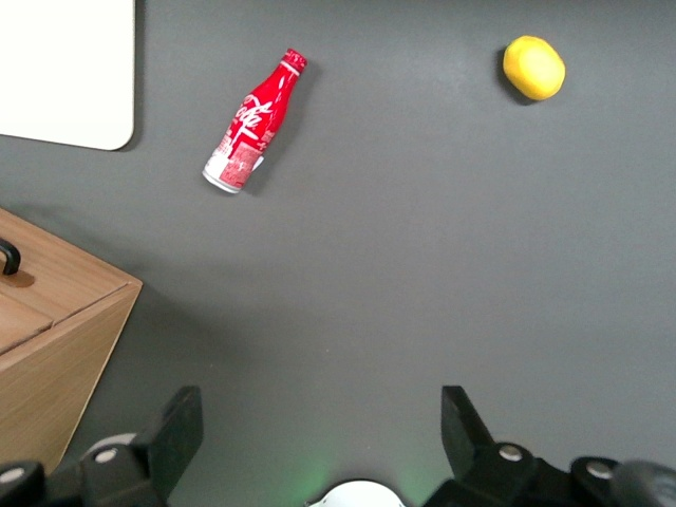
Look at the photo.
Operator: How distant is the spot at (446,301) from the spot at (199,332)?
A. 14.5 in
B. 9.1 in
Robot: A
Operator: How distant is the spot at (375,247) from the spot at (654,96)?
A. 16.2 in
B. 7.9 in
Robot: A
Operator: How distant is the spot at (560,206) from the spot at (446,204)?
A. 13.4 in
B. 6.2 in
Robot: B
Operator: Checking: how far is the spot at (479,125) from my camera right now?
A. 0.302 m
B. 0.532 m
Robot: B
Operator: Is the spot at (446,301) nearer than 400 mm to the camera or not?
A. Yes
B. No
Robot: B
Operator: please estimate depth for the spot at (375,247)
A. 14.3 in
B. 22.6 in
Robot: B
